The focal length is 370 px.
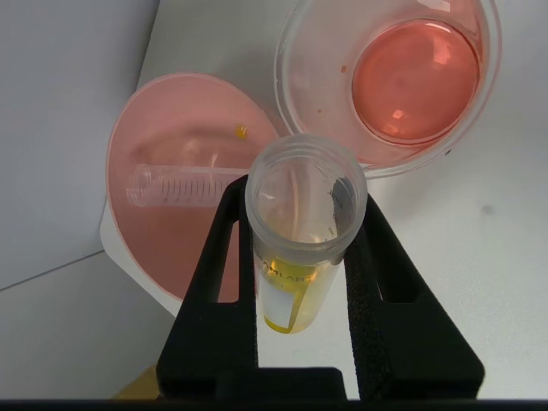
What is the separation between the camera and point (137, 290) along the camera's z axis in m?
0.549

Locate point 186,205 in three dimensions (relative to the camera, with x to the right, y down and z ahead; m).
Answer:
(-0.063, 0.000, 0.267)

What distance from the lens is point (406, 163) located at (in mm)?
138

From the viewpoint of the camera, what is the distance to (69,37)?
0.827 ft

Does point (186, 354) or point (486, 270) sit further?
point (486, 270)

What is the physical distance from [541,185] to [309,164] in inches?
6.60

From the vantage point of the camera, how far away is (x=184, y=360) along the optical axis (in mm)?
67

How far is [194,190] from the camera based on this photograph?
262 mm

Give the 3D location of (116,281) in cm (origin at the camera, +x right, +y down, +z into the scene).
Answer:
(-20.9, 10.0, 48.1)

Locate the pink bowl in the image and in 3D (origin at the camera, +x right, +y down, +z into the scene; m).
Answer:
(170,256), at (-0.077, 0.038, 0.275)

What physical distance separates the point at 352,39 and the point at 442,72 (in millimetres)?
57

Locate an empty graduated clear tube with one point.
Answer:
[176, 185]

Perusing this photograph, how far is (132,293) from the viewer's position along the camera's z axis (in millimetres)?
535

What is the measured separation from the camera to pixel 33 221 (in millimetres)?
314

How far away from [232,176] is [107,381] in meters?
0.556

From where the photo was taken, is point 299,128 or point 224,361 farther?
point 299,128

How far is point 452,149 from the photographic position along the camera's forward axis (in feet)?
0.733

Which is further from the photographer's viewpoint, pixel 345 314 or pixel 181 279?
pixel 345 314

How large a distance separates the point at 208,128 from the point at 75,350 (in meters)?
0.391
